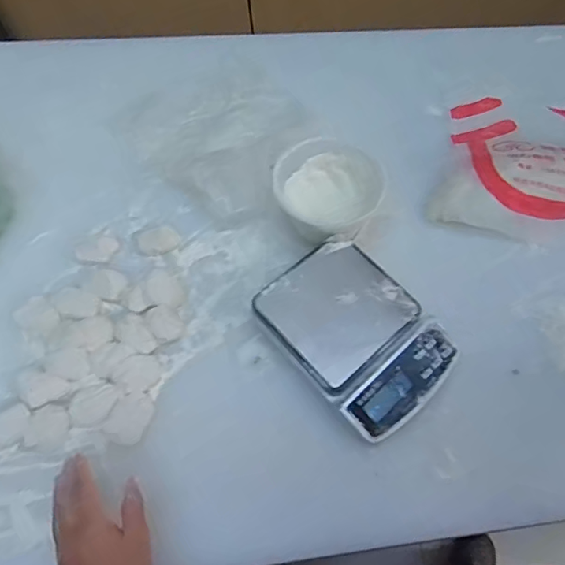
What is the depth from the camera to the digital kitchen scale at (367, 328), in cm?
60.1
